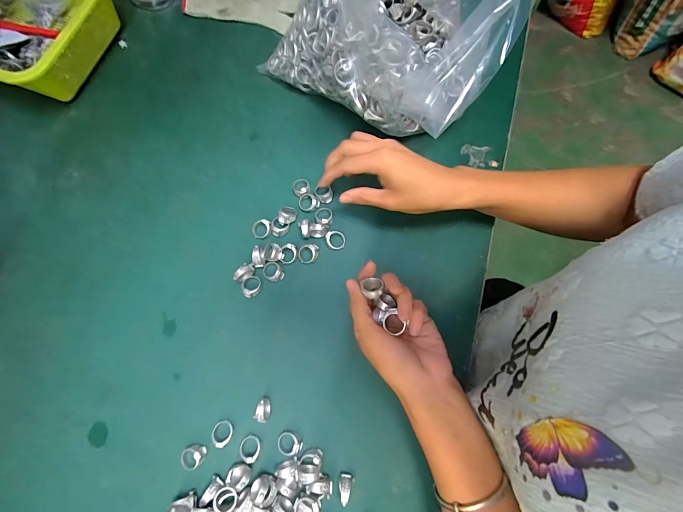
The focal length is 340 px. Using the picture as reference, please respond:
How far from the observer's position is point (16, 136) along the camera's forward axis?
0.43m

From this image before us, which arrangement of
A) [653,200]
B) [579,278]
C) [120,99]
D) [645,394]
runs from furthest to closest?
[120,99]
[653,200]
[579,278]
[645,394]

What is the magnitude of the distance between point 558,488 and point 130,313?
1.304 feet

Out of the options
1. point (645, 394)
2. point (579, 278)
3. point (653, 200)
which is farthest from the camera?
point (653, 200)

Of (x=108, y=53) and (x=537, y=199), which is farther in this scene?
(x=108, y=53)

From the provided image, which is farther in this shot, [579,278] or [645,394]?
[579,278]

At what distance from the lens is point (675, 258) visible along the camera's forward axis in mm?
183

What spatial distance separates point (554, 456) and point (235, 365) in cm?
28.7

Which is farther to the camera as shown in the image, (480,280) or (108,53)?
(108,53)

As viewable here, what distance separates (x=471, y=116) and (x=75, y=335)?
52.2 centimetres

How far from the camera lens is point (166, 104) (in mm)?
445

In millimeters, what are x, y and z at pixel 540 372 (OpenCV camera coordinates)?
(122, 72, 208)

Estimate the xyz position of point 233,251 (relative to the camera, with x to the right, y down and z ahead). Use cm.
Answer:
(-12.5, -0.6, 38.7)

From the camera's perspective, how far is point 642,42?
132.6cm

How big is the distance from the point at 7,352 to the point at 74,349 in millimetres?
85

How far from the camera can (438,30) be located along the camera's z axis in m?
0.37

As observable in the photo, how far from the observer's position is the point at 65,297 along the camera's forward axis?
14.91 inches

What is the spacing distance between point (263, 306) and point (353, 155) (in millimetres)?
187

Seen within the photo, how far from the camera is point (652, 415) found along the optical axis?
15.6cm

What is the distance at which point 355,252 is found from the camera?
1.248 feet

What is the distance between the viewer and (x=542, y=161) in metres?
1.23

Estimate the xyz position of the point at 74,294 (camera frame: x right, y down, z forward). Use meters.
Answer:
(-0.302, 0.043, 0.379)

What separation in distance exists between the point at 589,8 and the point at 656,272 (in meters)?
1.74
